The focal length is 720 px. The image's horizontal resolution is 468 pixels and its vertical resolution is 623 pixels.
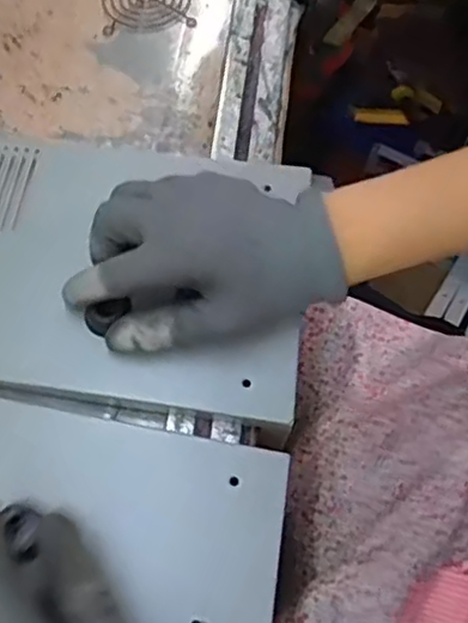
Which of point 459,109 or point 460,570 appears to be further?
point 459,109

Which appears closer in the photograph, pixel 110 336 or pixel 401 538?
pixel 110 336

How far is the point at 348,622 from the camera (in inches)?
18.42

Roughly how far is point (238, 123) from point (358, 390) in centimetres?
20.0

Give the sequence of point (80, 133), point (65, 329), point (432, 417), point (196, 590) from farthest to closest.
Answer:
point (432, 417), point (80, 133), point (65, 329), point (196, 590)

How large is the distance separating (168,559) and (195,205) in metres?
0.172

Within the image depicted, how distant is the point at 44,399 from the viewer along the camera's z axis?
0.371 meters

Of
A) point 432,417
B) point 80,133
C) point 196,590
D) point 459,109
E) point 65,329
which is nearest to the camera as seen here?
point 196,590

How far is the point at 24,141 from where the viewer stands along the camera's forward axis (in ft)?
1.484

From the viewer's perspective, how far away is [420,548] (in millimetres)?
471

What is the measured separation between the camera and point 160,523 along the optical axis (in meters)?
0.356

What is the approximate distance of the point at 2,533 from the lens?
29.8 cm

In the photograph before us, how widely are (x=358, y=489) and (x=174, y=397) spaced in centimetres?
20.3

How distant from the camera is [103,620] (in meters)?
0.284

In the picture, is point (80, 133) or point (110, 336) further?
point (80, 133)

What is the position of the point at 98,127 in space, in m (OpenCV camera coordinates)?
(-0.090, -0.123, 0.462)

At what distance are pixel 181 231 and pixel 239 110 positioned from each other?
144 mm

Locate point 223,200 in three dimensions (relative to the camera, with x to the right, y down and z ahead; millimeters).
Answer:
(-6, -59, 372)

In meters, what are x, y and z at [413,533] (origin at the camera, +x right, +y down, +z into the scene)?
(0.107, 0.134, 0.476)

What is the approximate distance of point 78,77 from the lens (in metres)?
0.477

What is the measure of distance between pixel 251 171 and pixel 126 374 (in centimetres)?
14.5

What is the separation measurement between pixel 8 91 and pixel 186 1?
147 mm

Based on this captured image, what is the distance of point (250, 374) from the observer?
1.248ft
